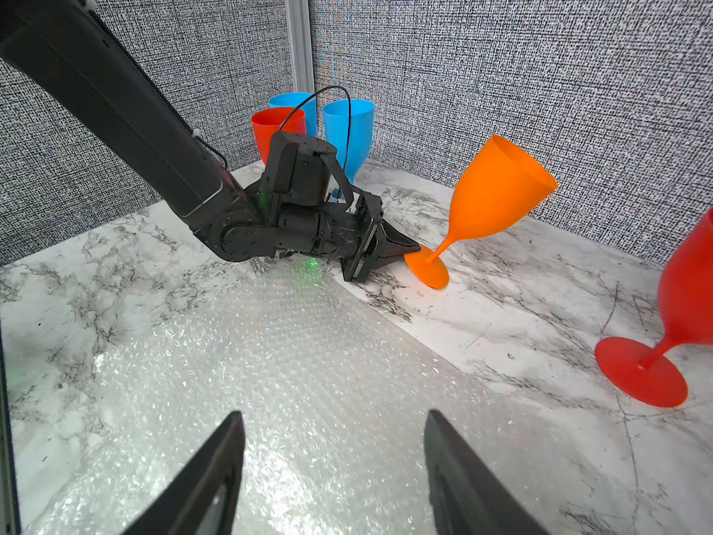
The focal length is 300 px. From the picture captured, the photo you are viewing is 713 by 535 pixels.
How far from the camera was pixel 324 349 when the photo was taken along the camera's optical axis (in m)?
0.36

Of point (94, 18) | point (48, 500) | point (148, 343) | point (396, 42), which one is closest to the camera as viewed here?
point (94, 18)

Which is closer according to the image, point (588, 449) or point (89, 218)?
point (588, 449)

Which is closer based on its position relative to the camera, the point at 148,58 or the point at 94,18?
the point at 94,18

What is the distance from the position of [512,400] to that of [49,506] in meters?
0.44

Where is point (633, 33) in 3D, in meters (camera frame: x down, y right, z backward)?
(-0.278, 0.352, -0.401)

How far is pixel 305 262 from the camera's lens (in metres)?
0.48

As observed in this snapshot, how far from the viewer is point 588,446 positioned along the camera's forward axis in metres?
0.29

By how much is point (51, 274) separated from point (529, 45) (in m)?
0.85

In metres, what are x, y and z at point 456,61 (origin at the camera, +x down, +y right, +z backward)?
(-0.358, 0.184, -0.561)

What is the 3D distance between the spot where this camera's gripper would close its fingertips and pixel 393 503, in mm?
211

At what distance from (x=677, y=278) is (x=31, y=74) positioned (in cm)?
49.2

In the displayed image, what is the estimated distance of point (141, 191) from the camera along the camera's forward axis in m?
0.61

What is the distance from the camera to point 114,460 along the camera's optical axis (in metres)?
0.28

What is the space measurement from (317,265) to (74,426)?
33.4cm

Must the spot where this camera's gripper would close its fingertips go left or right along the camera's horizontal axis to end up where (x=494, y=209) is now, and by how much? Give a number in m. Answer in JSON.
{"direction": "right", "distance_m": 0.140}

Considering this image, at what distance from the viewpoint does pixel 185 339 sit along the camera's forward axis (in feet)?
1.23

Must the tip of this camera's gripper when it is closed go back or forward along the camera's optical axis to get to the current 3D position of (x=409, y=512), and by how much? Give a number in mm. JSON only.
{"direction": "forward", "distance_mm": 155}

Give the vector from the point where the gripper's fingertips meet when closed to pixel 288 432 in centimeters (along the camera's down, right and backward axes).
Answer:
(10.3, -6.2, -19.8)

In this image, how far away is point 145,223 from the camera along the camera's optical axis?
566mm

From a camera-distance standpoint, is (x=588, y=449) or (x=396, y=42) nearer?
(x=588, y=449)

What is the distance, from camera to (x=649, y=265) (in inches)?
18.28

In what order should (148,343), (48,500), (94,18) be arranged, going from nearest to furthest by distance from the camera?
(94,18) < (48,500) < (148,343)

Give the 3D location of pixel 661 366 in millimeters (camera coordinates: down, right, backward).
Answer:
(99, 325, -349)

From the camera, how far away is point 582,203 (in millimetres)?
515

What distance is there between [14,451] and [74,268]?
0.972 ft

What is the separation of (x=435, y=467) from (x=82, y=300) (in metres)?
0.55
